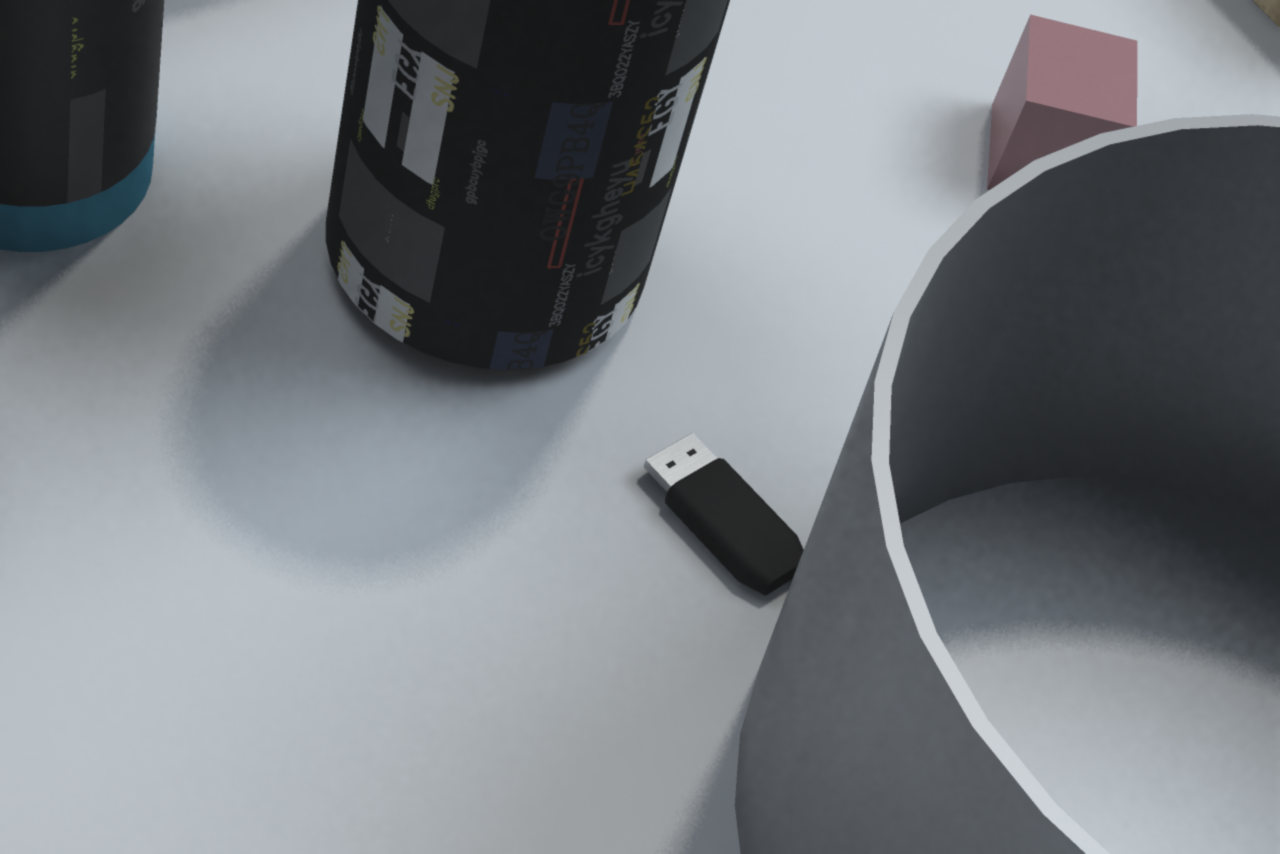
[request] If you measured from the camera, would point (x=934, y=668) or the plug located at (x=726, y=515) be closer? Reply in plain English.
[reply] Point (x=934, y=668), I think.
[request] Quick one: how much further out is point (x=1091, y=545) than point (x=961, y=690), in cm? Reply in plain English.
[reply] Point (x=1091, y=545) is 16.9 cm farther back.
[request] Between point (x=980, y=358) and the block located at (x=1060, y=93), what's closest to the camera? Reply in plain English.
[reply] It's point (x=980, y=358).
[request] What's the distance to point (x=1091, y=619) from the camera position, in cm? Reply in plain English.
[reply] Roughly 54.8 cm.
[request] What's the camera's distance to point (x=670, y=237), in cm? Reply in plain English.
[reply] 60.0 cm.
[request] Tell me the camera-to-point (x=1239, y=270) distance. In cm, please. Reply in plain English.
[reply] Somewhere near 52.2 cm.
